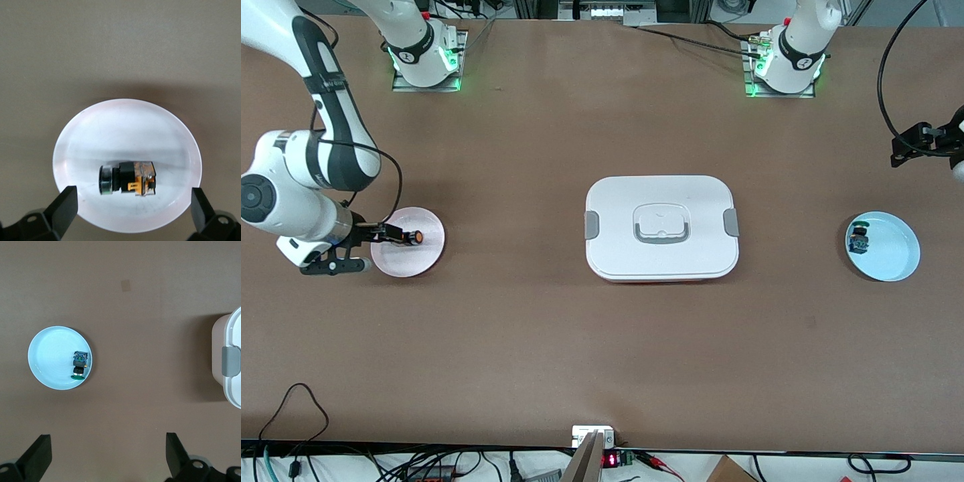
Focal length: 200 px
Q1. What's the straight-line gap from fingertip to the plate at [128, 126]? A rough figure will do. Say it as you would aloud.
A1. Ten centimetres.

Q2. What's the straight-line gap from fingertip to the switch at [128, 179]? A rough figure will do. Say it as you would aloud.
A2. Six centimetres.

